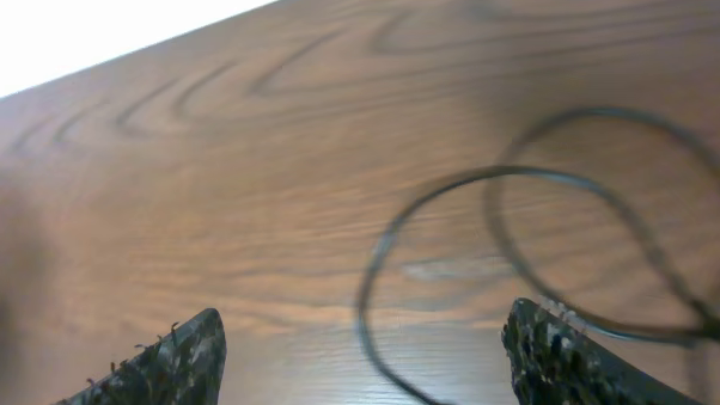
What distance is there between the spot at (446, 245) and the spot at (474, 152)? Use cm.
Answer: About 7.9 cm, straight-line.
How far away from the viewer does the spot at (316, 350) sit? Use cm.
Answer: 32.0 cm.
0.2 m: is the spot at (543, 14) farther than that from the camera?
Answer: Yes.
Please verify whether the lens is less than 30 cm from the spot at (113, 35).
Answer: No.
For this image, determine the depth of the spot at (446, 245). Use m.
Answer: Roughly 0.305 m.
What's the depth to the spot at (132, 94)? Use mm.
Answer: I'd say 470 mm.
